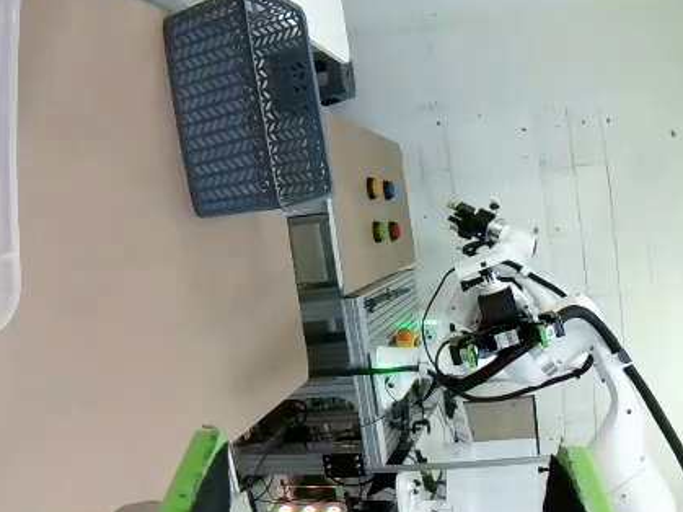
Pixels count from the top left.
1. Check whether the distance from the camera to the lattice basket is below 4.4 ft.
Yes.
2. Estimate the distance from the camera to the spot at pixel (555,52). Use feet.
11.5 ft.
